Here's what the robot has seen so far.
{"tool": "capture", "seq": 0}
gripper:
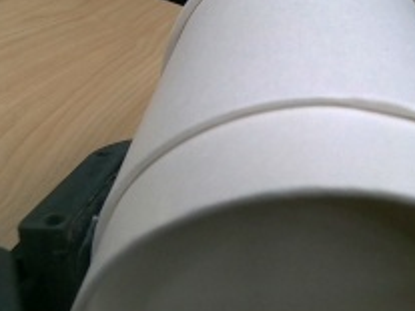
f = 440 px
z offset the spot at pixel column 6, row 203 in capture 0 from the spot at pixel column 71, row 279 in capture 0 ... 174 mm
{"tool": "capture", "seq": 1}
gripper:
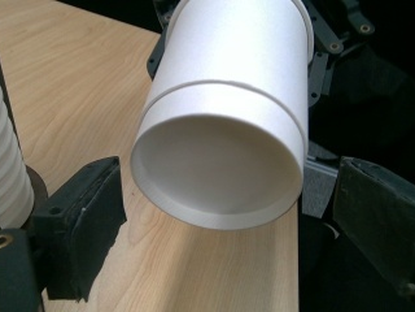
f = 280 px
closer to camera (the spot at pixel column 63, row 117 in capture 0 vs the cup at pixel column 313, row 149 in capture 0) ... the cup at pixel column 313, row 149 in capture 0
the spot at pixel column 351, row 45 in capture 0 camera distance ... 66 mm
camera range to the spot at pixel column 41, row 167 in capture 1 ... 242 mm
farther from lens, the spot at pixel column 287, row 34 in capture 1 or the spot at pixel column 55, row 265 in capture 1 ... the spot at pixel column 287, row 34 in capture 1
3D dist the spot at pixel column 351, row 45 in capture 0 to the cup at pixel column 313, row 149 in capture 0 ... 25 mm
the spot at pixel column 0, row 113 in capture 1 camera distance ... 148 mm
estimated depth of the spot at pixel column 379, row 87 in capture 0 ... 57 mm
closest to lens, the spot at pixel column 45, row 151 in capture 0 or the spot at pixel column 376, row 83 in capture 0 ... the spot at pixel column 376, row 83 in capture 0
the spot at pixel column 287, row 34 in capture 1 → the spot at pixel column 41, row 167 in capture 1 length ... 225 mm
